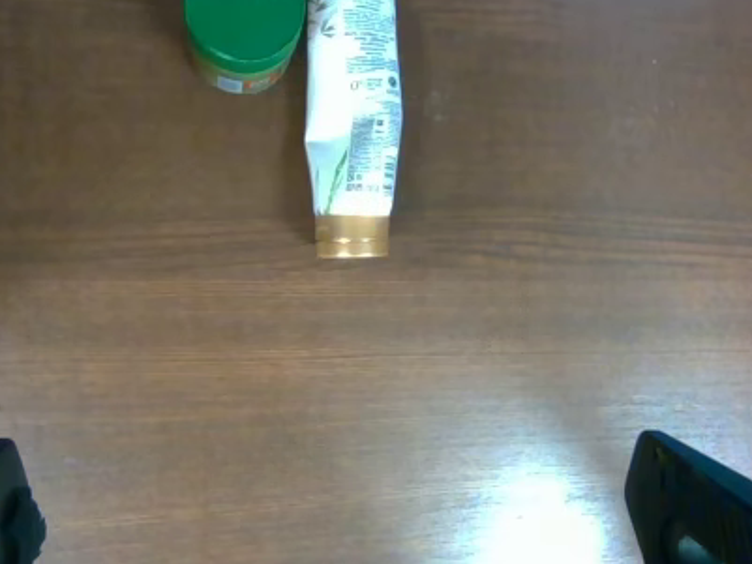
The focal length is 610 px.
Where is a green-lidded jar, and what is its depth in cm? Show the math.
Position in the image: (244, 14)
Edge pixels: (184, 17), (304, 17)
Apparent size = 304 - 184 = 120 px
Real size: about 6.5 cm
Distance from the camera = focal length * real size / apparent size = 610 * 6.5 / 120 = 33.0 cm
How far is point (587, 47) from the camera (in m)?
0.452
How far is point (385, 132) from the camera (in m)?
0.383
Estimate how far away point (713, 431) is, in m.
0.481
